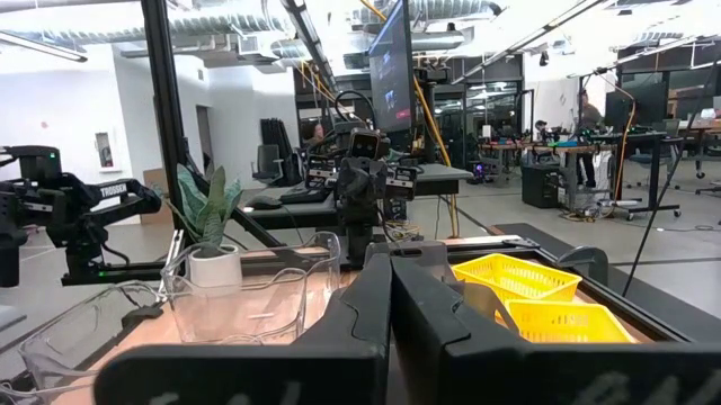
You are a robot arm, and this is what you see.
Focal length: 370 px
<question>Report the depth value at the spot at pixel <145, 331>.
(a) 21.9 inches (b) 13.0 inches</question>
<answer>(a) 21.9 inches</answer>
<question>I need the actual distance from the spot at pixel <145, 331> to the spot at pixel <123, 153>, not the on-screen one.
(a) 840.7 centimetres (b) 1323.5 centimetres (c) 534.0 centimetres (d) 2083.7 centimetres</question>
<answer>(c) 534.0 centimetres</answer>
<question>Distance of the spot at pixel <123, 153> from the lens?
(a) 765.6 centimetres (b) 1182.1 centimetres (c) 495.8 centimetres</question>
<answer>(c) 495.8 centimetres</answer>
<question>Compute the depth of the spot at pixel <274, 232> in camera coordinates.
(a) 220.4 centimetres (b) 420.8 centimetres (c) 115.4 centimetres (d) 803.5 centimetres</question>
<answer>(c) 115.4 centimetres</answer>
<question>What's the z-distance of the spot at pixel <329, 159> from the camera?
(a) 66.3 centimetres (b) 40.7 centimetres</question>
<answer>(a) 66.3 centimetres</answer>
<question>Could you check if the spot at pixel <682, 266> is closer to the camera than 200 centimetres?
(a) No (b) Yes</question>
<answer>(a) No</answer>
